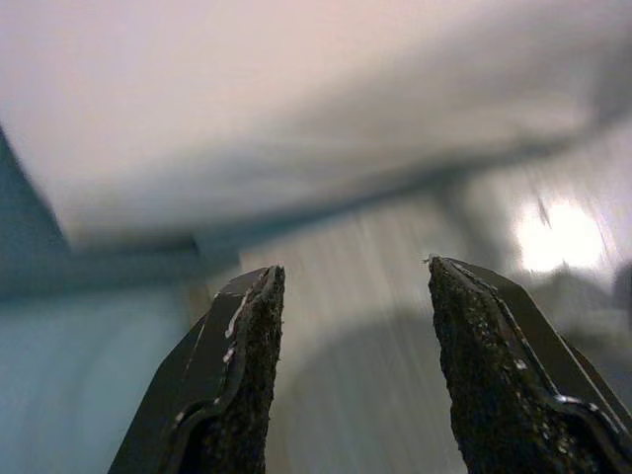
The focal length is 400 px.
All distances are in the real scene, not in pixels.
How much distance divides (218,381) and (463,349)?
4.9 centimetres

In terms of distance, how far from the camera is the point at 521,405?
0.206ft

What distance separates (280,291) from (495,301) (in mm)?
56

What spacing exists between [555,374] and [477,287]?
23 mm

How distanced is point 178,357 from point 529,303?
0.065m

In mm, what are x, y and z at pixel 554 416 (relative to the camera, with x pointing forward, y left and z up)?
(60, -35, -27)

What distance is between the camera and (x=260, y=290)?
0.292 feet

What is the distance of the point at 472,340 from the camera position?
0.078 m

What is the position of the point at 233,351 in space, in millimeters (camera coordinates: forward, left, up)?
(71, 15, -20)

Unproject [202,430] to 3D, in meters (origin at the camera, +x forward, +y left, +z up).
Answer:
(0.060, 0.017, -0.029)

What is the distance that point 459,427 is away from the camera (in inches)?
3.43

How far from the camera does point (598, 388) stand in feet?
0.201

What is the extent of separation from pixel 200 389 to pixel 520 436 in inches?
2.01

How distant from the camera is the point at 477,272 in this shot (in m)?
0.090

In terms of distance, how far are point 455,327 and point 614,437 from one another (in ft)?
0.114

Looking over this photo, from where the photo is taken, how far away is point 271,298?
0.307ft

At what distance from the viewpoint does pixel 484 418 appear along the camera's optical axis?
0.074m

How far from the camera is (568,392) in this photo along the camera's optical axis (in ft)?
0.200
